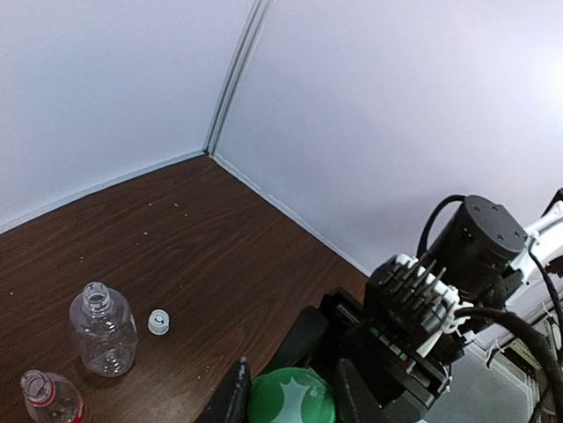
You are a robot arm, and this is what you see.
Tell me the distance between the camera and the white cap at [158, 322]. Measure in metres.
From the lens, the white cap at [158, 322] is about 0.393 m away.
How far would I have to move to get from the white cap at [158, 322] to point [87, 367] in a straight line, in metres?
Point [87, 367] lies at a distance from the white cap at [158, 322] of about 0.130 m.
Which is nearer to us in this shot, point [72, 339] or point [475, 114]?
In the comparison between point [72, 339] and point [475, 114], the closer to the camera is point [72, 339].
Give me the depth of point [98, 334]. Measure in metres.
From the viewpoint of this photo, point [98, 334] is 0.243 m away.
